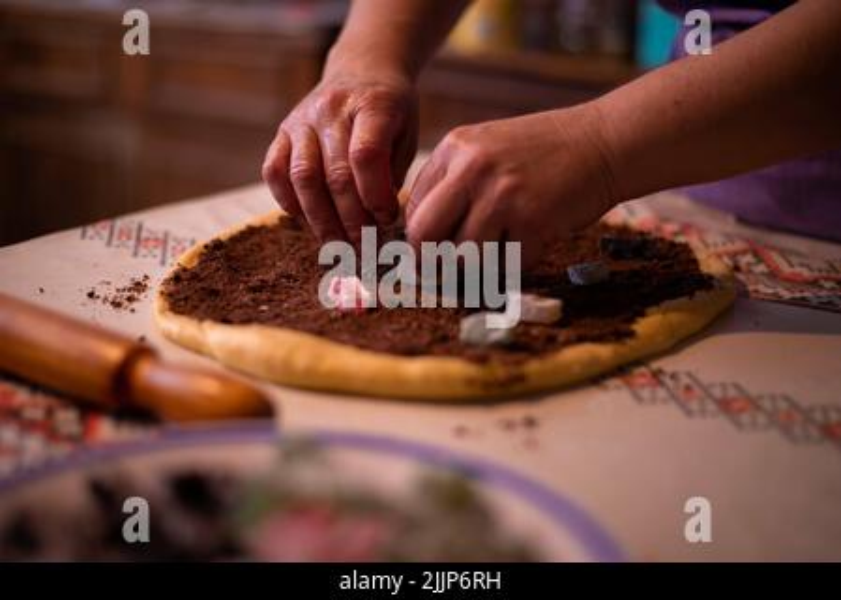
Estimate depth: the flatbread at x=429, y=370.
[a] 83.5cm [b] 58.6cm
a
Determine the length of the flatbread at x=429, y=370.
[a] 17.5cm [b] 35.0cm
b
